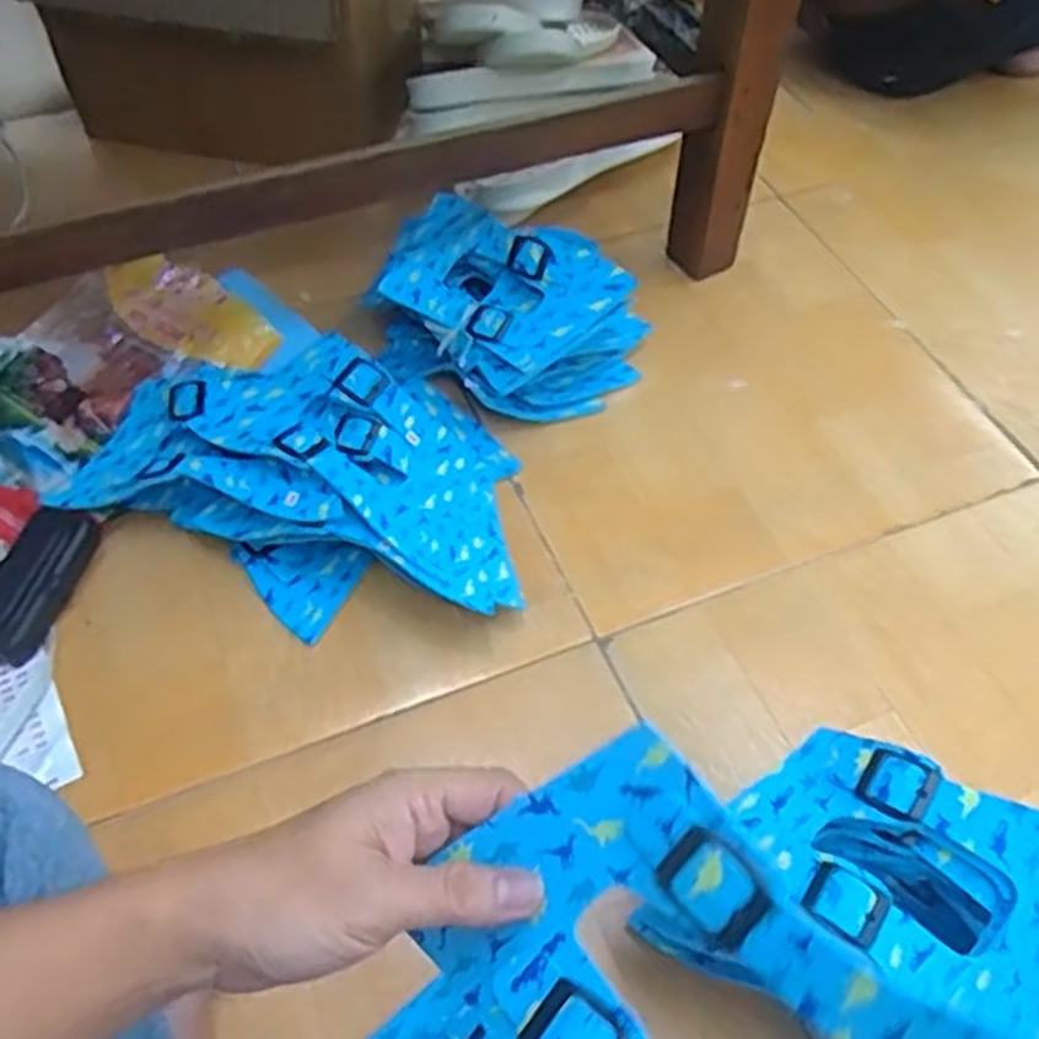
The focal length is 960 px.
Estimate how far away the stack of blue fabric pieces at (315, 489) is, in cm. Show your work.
Endpoints: (136, 393), (523, 605)
Physical size ~ 31.3 cm
Apparent size = sqrt((523 - 136)**2 + (605 - 393)**2) = 441 px
Distance = focal length * physical size / apparent size = 960 * 31.3 / 441 = 68.1 cm
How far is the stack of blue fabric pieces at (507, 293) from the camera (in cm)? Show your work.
Endpoints: (370, 286), (639, 376)
Physical size ~ 22.7 cm
Apparent size = sqrt((639 - 370)**2 + (376 - 286)**2) = 284 px
Distance = focal length * physical size / apparent size = 960 * 22.7 / 284 = 76.7 cm
